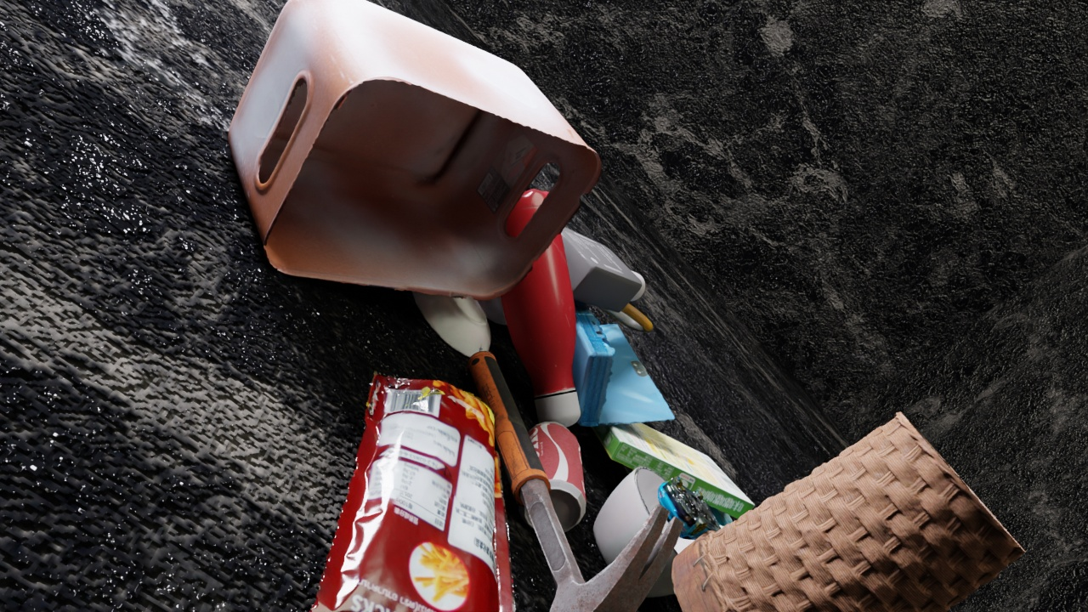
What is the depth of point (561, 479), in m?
0.626
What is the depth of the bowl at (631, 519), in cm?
71.2
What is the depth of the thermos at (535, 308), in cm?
78.9
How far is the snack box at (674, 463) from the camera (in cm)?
85.4
